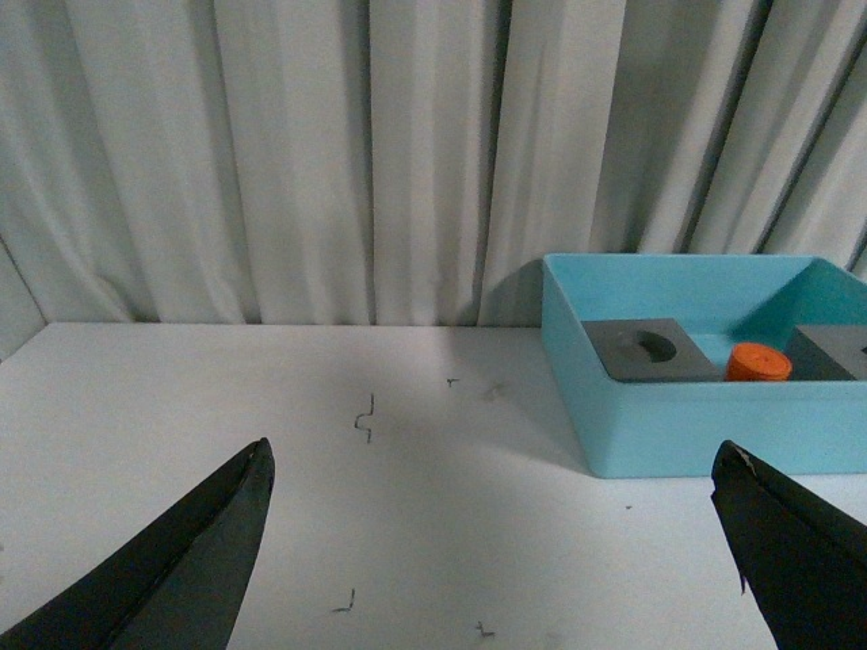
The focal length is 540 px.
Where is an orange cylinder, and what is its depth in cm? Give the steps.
Pixel: (753, 362)
Opposite edges: (729, 362), (790, 362)
Size in the image = 790 - 729 = 61 px
True size ≈ 4.9 cm
Depth = focal length · true size / size in the image = 540 · 4.9 / 61 = 43.4 cm
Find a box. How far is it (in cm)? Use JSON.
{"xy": [640, 429], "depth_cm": 40.9}
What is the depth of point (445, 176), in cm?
53.5
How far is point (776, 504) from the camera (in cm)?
8.2
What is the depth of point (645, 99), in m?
0.509
